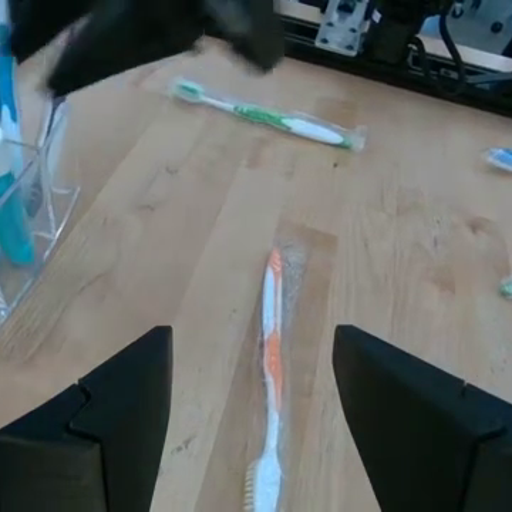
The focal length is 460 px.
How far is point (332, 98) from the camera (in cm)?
50.2
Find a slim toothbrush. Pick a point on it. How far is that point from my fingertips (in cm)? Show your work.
Where the fingertips would meet: pixel (251, 341), depth ≈ 11.0 cm
Slim toothbrush: pixel (187, 91), depth ≈ 46.8 cm
Ahead = object depth − fingertip depth = 46.8 − 11.0 = 35.8 cm
Right of the fingertips ≈ -3.2 cm
Down from the fingertips ≈ -19.1 cm
Straight-line distance = √(ahead² + right² + down²) = √(35.8² + (-3.2)² + (-19.1)²) = 40.7 cm
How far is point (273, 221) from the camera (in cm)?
36.5
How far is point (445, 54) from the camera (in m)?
0.565
